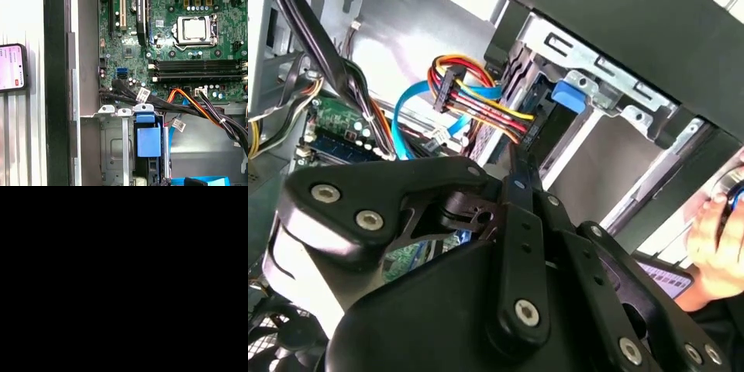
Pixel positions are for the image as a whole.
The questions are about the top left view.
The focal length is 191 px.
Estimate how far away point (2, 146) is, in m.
0.335
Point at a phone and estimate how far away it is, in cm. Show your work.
Position in the image: (9, 66)
Edges: (11, 44), (11, 90)
Size in the image = 90 - 44 = 46 px
Actual size ~ 7.9 cm
Depth = focal length * actual size / size in the image = 191 * 7.9 / 46 = 32.8 cm
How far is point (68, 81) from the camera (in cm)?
15.8
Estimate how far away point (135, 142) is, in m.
0.177
